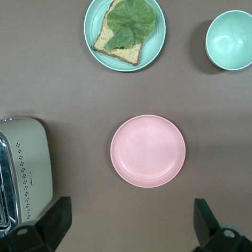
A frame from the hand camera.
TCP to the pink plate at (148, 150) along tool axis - 0.40 m
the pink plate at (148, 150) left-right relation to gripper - right
